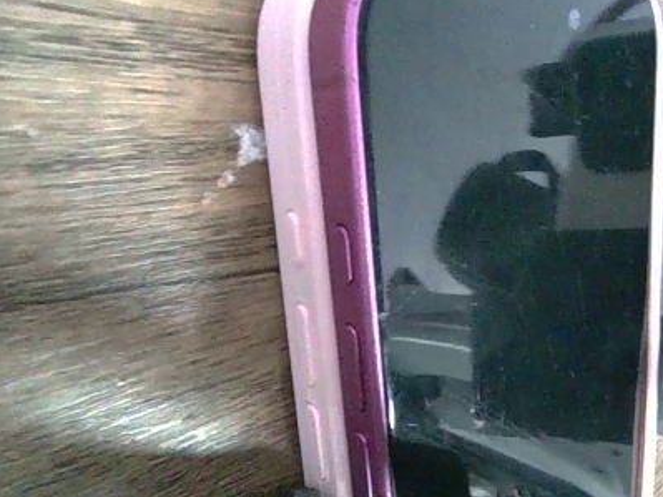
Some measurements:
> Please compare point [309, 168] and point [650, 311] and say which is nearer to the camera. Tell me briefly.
Of point [309, 168] and point [650, 311], the shallower in depth is point [309, 168].
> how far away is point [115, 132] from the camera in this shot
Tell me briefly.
The camera is separated from point [115, 132] by 74 millimeters.
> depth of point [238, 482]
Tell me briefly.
From the lens, point [238, 482] is about 89 millimeters away.
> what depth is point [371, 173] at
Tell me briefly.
Along the camera's viewing axis, point [371, 173] is 76 millimeters out.
